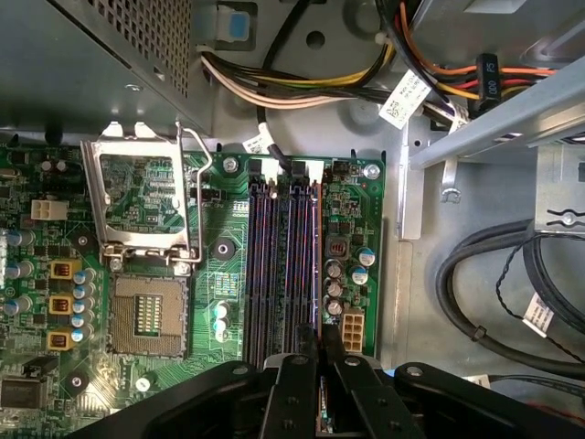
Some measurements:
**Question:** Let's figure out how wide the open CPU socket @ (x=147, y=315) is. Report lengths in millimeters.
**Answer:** 40 mm

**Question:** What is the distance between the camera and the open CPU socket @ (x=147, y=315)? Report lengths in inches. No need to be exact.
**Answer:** 7 in

